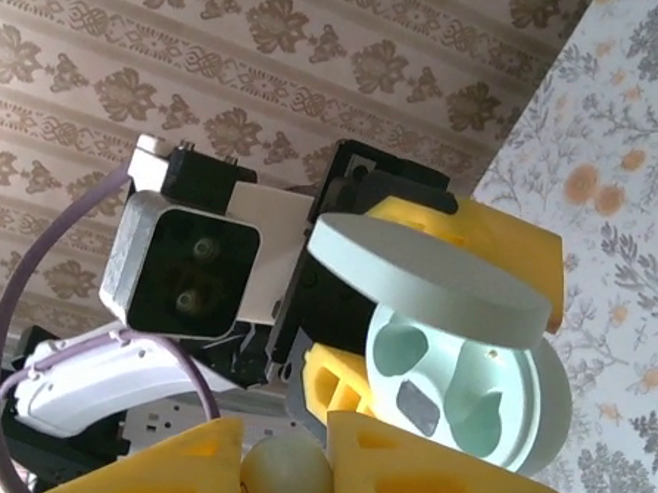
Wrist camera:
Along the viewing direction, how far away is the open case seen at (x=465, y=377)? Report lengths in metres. about 0.136 m
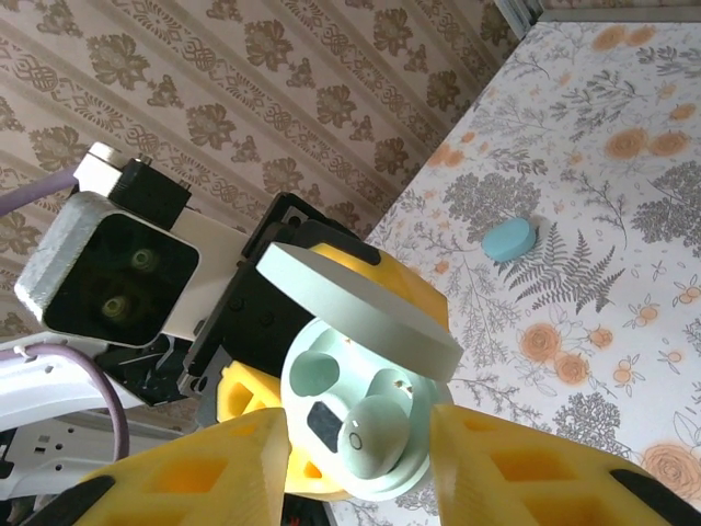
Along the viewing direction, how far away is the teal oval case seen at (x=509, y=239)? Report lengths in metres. about 0.487 m
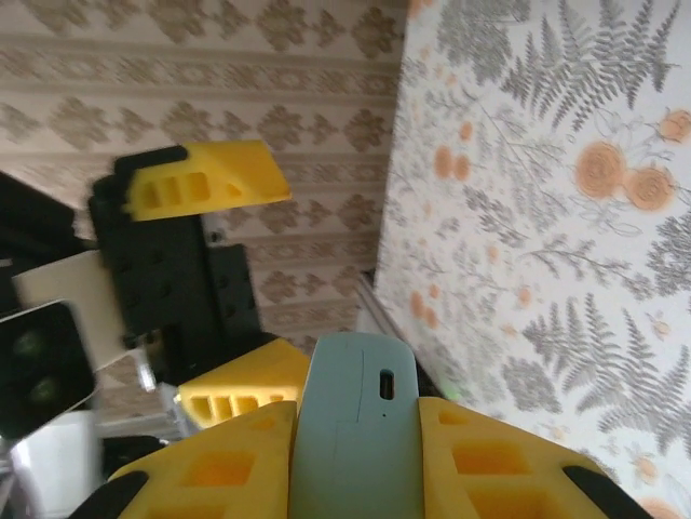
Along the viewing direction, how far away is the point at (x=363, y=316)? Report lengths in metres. about 0.816 m
